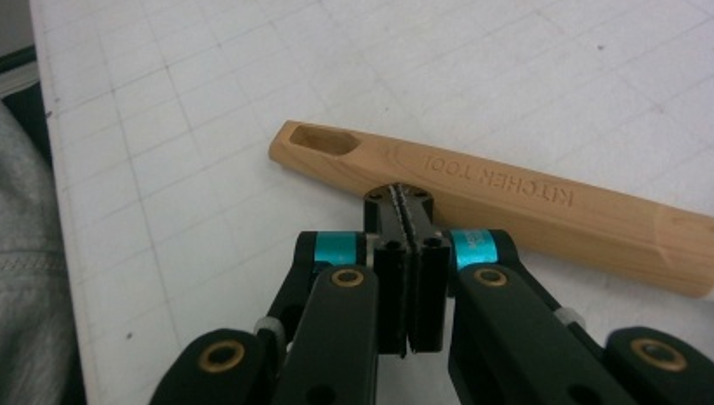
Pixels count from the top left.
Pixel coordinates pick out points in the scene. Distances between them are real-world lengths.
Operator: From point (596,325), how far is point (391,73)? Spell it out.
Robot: four inches
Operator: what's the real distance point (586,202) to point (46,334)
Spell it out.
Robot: nine inches
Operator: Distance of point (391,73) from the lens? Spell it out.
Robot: six inches
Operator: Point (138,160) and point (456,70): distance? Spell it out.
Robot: five inches
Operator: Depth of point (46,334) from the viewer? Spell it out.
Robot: seven inches
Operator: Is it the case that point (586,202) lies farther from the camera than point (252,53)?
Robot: no
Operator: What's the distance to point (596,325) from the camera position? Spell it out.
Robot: four inches
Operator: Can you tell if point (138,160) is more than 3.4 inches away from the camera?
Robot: yes
